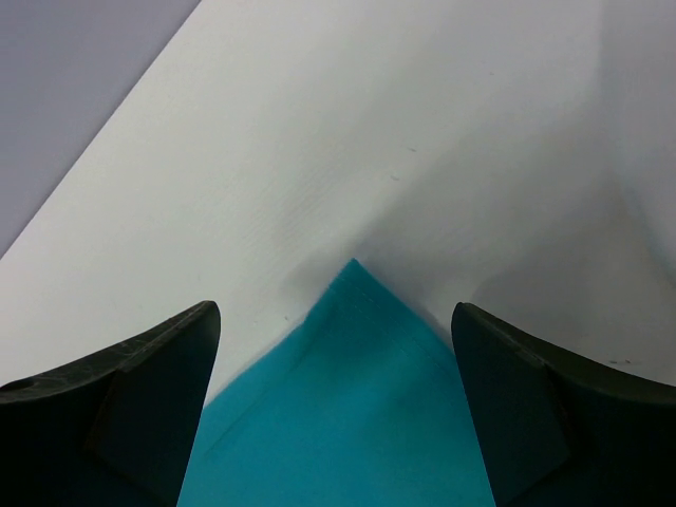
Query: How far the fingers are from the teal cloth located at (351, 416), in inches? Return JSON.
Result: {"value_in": 2.2}
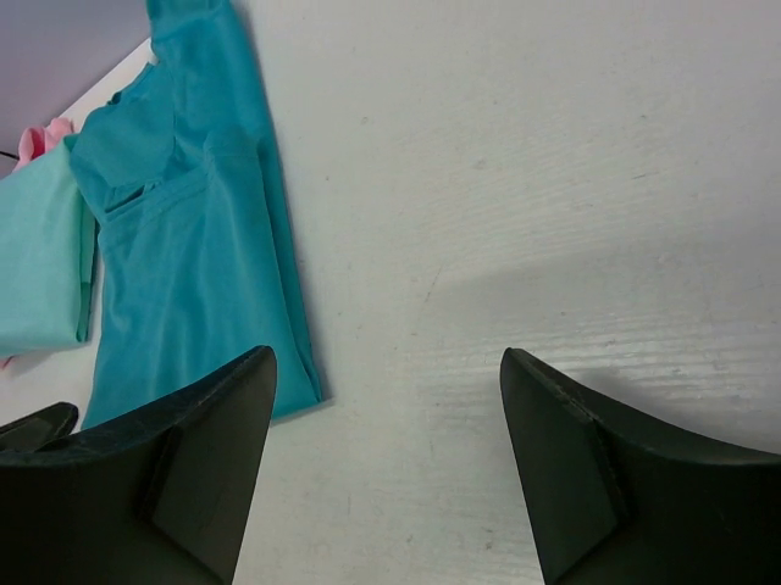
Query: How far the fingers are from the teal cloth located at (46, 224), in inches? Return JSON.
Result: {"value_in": 17.5}
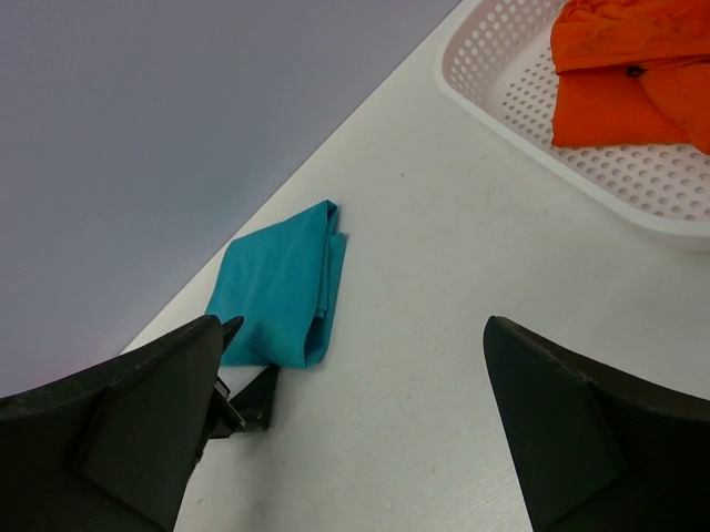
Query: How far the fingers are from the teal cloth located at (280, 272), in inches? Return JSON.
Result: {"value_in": 16.9}
